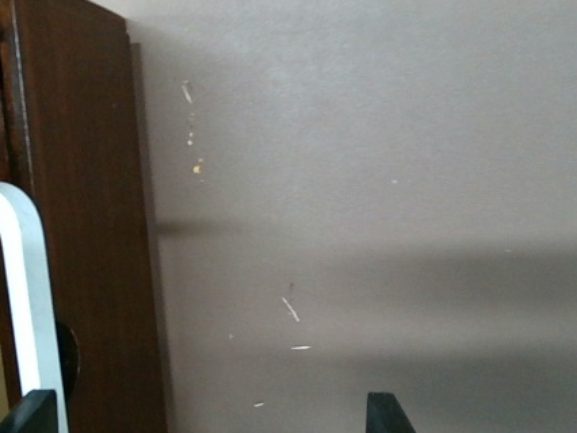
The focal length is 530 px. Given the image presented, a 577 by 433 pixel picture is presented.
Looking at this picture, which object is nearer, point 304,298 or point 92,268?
point 92,268

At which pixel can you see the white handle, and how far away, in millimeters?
[25, 309], 166 millimeters

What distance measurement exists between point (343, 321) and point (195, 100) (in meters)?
0.15

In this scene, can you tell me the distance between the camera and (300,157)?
299 millimetres

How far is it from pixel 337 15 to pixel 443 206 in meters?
0.12

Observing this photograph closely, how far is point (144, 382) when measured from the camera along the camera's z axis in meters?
0.30

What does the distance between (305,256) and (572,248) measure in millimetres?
138

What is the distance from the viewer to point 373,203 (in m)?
0.29

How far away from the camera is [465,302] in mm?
294

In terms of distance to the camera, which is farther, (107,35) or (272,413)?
(272,413)

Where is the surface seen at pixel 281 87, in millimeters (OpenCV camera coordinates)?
(-5, -73, 295)

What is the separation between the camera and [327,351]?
0.31 metres

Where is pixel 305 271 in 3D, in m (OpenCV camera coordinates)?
(0.009, 0.032, 0.308)

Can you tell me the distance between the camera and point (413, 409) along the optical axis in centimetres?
30.8

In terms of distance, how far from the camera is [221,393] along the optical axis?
329mm

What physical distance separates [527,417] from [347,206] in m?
0.15

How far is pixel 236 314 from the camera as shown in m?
0.32
